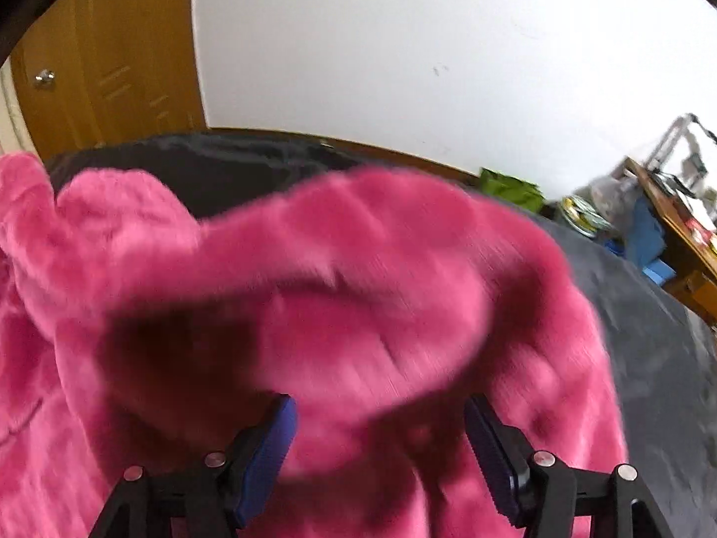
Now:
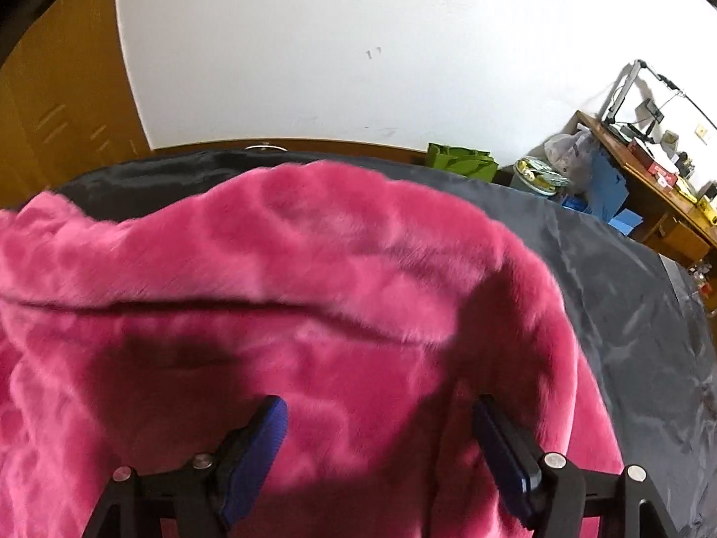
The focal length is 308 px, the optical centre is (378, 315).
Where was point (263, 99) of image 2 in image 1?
[327, 97]
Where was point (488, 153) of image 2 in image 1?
[536, 186]
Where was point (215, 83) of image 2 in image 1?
[281, 73]
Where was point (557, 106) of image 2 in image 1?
[607, 149]
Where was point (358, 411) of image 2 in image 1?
hidden
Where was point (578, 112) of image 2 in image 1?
[626, 158]
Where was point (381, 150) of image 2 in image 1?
[434, 166]
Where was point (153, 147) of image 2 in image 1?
[210, 125]
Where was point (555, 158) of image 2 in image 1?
[600, 200]
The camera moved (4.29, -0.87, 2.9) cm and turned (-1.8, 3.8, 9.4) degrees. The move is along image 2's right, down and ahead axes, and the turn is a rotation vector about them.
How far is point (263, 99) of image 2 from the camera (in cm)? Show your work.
Same point in image 1: (327, 97)
Lens distortion: too large to triangulate
Depth ≈ 102.6 cm
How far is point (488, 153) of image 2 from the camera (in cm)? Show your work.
Same point in image 1: (536, 186)
Lens distortion: too large to triangulate
Depth ≈ 120.8 cm
